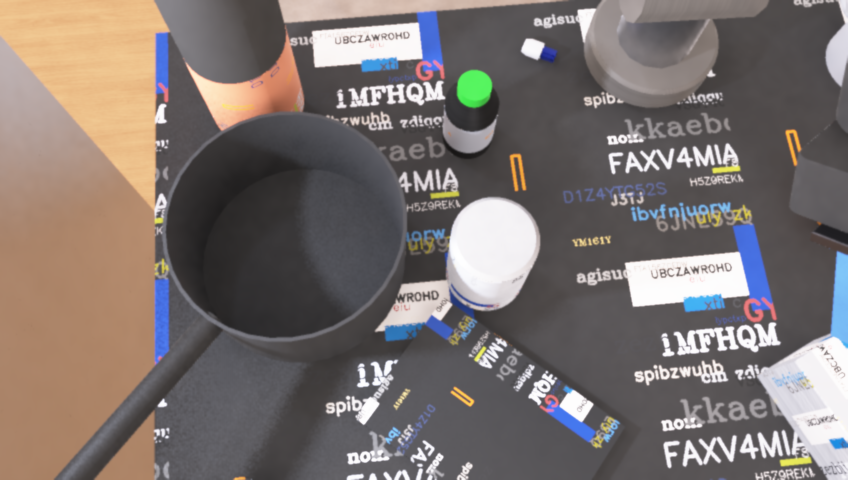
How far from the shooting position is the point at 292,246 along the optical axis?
0.766m

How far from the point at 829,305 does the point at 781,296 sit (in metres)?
0.045

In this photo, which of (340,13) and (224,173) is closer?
(224,173)

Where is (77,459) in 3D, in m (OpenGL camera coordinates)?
(-0.248, -0.157, -0.573)

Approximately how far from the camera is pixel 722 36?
2.789 feet

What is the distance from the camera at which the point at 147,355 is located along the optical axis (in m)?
1.229

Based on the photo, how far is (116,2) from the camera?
1.845 meters

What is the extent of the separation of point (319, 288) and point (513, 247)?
0.658 ft

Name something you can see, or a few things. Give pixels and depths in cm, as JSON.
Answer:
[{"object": "bottle", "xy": [470, 115], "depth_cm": 72.5}, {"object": "book", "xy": [485, 409], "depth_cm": 71.4}]

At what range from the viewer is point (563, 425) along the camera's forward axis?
2.333 ft

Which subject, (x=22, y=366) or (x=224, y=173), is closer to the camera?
(x=224, y=173)

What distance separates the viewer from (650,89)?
791 mm

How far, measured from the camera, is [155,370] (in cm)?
60.9

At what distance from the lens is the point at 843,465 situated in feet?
2.210

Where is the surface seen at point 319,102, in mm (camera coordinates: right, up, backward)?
(-107, 140, -819)

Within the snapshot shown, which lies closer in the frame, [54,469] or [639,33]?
[639,33]

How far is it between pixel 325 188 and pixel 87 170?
17.15 inches

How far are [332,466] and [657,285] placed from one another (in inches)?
13.61
